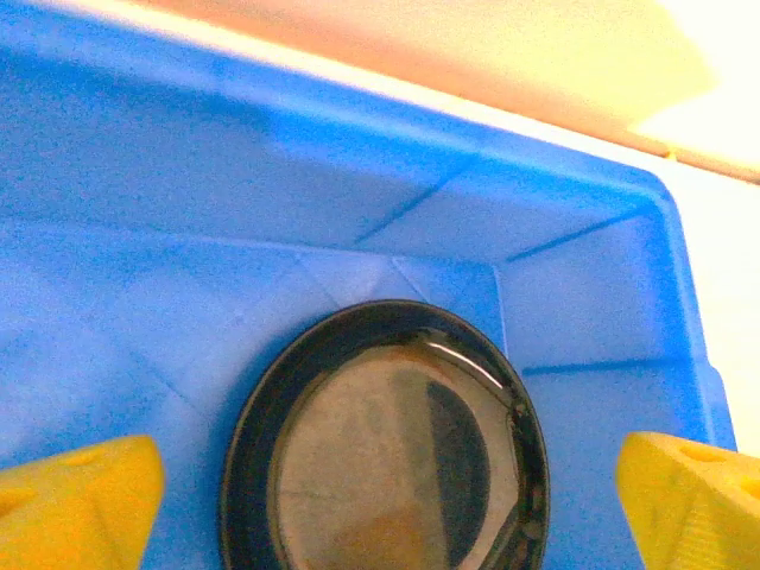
To bring the fingertips to the bin @ 202,201, the gripper must move 6.0 cm left, 3.1 cm up and 7.7 cm forward.
